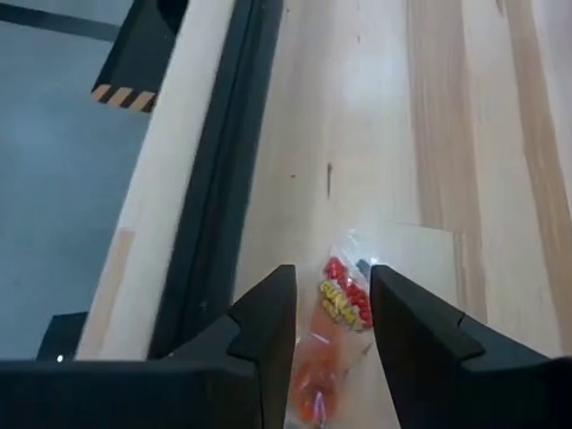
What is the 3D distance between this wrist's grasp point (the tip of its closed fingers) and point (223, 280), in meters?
0.038

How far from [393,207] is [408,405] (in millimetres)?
86

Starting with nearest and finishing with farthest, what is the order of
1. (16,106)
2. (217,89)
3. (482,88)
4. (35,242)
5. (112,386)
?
(112,386) < (217,89) < (482,88) < (35,242) < (16,106)

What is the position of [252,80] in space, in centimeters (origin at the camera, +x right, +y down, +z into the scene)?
(-1.3, -5.4, 15.6)

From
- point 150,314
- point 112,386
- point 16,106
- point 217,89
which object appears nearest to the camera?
point 112,386

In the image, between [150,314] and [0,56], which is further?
[0,56]

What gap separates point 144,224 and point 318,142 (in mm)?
74

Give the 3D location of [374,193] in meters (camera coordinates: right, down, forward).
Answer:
(0.035, -0.008, 0.152)

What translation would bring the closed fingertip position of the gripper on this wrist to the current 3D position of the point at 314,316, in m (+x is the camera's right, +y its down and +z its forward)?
(-0.006, 0.014, 0.019)

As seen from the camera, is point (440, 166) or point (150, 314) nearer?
point (150, 314)

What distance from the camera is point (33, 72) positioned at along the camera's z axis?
1.159 metres

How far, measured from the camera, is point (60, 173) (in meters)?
1.039

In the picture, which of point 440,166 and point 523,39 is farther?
point 523,39

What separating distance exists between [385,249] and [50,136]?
1.179 metres

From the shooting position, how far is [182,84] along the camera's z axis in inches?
5.81

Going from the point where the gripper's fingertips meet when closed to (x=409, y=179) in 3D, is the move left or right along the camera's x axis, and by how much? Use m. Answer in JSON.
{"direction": "right", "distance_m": 0.036}

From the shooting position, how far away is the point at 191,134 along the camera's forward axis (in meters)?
0.139

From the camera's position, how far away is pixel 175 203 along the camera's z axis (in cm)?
12.9

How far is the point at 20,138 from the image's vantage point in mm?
1067

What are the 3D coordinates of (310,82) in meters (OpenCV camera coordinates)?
(0.011, -0.058, 0.169)

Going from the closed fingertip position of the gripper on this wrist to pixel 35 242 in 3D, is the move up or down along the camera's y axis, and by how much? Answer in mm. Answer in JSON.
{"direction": "down", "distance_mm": 49}

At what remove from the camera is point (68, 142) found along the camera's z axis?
42.36 inches

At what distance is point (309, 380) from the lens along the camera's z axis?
0.120m

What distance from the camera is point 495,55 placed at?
7.51 inches

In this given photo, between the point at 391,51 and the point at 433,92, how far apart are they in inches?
1.12

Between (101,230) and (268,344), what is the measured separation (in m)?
1.033
